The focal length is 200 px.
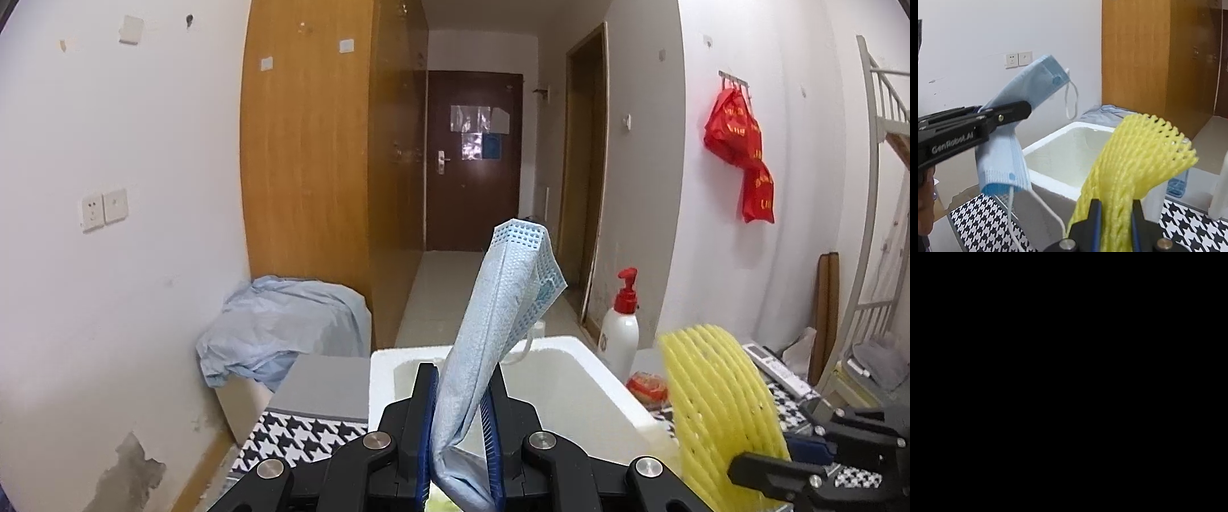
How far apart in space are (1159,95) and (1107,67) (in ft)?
1.661

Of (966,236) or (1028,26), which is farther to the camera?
(1028,26)

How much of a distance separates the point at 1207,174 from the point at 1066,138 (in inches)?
14.88

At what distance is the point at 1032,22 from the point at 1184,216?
1270mm

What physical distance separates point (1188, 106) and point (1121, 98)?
76.6 cm

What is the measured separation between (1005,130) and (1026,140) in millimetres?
1170

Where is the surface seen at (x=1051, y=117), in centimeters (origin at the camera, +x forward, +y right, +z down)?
(144.1, -15.0, -6.4)

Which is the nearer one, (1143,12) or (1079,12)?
(1143,12)

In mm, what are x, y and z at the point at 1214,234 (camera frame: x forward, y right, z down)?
(256, 245, 189)

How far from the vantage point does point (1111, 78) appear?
1637 mm

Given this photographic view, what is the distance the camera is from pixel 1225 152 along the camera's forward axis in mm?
1883

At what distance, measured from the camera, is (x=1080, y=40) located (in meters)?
1.447

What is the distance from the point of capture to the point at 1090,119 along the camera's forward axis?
1.562 metres

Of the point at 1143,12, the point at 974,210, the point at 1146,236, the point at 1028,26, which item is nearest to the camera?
the point at 1146,236

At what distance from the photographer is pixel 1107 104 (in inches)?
69.23

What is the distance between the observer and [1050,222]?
211 mm

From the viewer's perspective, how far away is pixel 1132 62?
57.31 inches

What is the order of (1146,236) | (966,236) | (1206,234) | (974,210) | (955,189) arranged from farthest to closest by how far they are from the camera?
(955,189)
(974,210)
(966,236)
(1206,234)
(1146,236)

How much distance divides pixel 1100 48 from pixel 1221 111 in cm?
284.2

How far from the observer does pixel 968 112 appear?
197 mm

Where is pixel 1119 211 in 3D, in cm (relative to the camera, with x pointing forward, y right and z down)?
(9.8, 2.4, 4.5)

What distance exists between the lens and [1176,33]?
1242mm

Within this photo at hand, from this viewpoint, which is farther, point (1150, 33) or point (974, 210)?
point (1150, 33)
